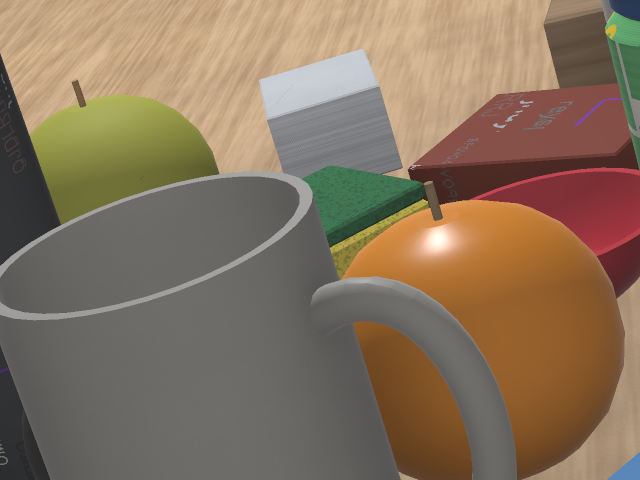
Operator: Is the block at [330, 117] farther from the camera than the spot at pixel [221, 372], or is it the other way around?
Robot: The block at [330, 117].
Operator: Please determine how far apart the block at [330, 117] and the spot at pixel [310, 251] are.
Robot: About 359 mm.
Operator: How far away does the spot at pixel [310, 251] sit from the point where this was shot?
Robot: About 435 mm.
Operator: The spot at pixel [137, 285] or the spot at pixel [21, 126]: which one is nearer the camera?
Robot: The spot at pixel [137, 285].
Operator: Distance of the spot at pixel [573, 412] relative to the spot at pixel [103, 358]?
Robot: About 138 mm.
Operator: How far from the camera would you say the spot at pixel [573, 412] is?
Robot: About 499 mm.
Operator: From this vantage point, how far off is the spot at pixel [103, 358]?
Robot: About 418 mm.
Operator: What's the distance from my viewpoint to the spot at pixel [430, 421]?
Robot: About 495 mm.
